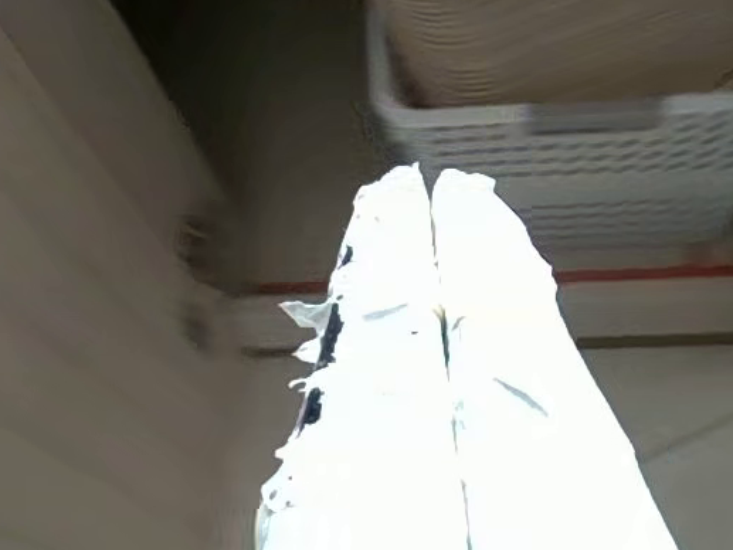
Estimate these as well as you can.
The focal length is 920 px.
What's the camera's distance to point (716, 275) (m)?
0.652 meters
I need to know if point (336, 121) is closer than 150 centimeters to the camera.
yes
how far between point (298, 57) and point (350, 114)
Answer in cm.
8.9 centimeters
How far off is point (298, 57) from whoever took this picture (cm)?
85.6 centimeters
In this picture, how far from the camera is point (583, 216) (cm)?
67.0 centimeters
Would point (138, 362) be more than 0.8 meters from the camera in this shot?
no
